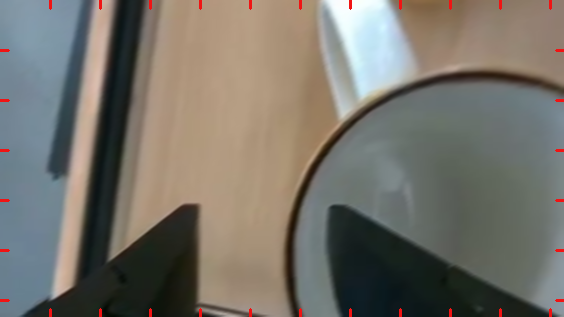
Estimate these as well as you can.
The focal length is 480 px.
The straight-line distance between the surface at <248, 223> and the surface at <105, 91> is 7.2 in.
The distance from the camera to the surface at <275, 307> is 9.1 in.
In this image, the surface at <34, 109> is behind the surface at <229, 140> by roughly 38.9 in.
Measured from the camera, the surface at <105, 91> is 13.5 in away.
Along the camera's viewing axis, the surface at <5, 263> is 48.5 in out.
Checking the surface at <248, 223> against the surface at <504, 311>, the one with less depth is the surface at <504, 311>.
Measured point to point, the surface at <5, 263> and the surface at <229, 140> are 50.4 in apart.
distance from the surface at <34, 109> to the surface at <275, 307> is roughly 47.5 in
